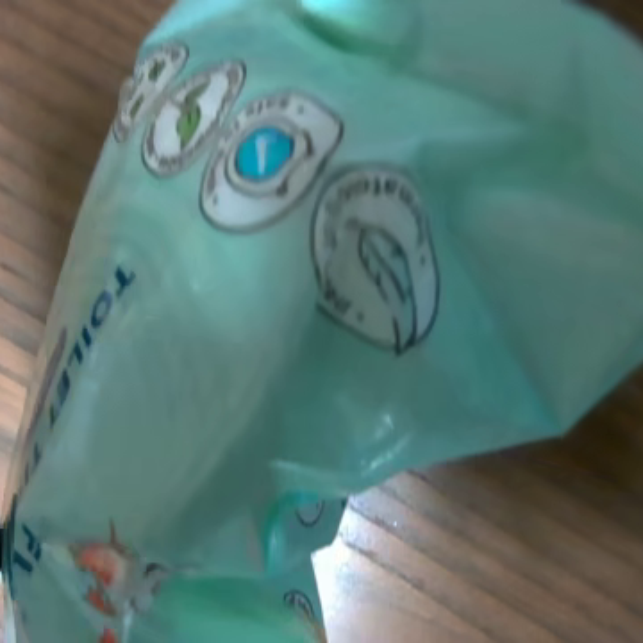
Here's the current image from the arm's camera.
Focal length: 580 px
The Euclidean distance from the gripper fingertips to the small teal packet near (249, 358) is 4.8 centimetres.
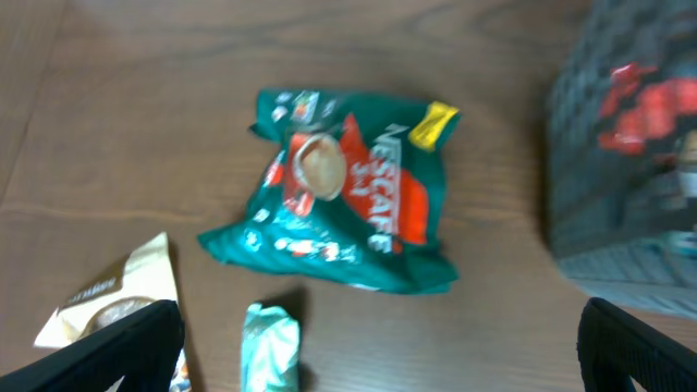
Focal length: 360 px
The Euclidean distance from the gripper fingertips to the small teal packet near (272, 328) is 25.2 centimetres.
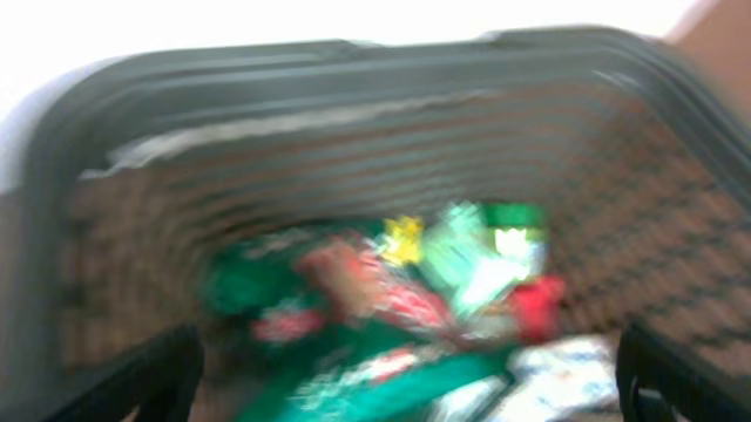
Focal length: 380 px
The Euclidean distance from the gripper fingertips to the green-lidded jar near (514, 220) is 35.4 centimetres.
